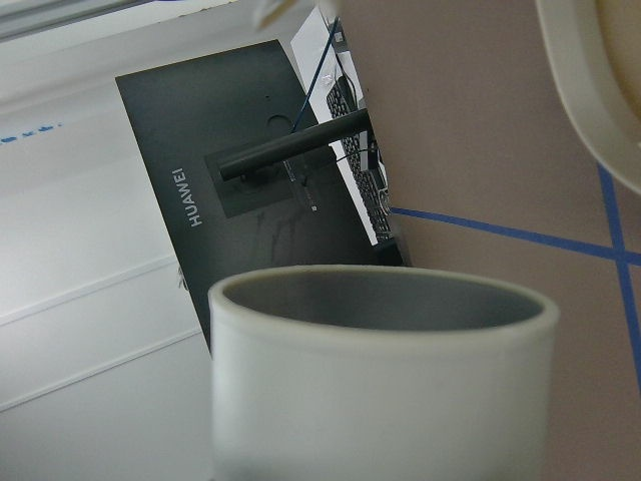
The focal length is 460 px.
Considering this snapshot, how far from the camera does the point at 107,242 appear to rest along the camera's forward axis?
95.31 inches

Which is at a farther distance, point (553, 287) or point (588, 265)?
point (553, 287)

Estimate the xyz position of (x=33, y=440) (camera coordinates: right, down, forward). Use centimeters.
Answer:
(-149.8, 104.7, 239.4)

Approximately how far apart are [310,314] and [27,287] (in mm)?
2636

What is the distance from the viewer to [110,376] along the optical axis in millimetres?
2478

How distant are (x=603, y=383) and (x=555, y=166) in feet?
0.648

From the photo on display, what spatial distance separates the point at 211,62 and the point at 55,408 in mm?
2294

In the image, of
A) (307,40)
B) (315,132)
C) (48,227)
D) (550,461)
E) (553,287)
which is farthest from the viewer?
(48,227)

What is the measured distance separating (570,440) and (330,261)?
0.429m

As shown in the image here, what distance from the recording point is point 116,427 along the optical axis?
8.219 feet

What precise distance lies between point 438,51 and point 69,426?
2.720 m

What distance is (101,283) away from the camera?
243.1 cm

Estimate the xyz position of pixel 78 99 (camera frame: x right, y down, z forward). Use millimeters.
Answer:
(-1058, -606, 2011)

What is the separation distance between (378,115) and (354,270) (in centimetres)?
51.7

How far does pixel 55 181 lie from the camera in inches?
91.79

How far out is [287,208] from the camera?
0.799 metres

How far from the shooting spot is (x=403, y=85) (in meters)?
0.553

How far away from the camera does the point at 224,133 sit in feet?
2.696

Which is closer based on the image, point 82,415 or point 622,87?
point 622,87

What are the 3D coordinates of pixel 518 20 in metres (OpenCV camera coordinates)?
(0.146, -0.163, 0.345)

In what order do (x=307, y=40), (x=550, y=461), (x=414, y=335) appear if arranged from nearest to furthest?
(x=414, y=335), (x=550, y=461), (x=307, y=40)

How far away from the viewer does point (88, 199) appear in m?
2.378

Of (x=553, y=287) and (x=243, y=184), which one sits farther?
(x=243, y=184)
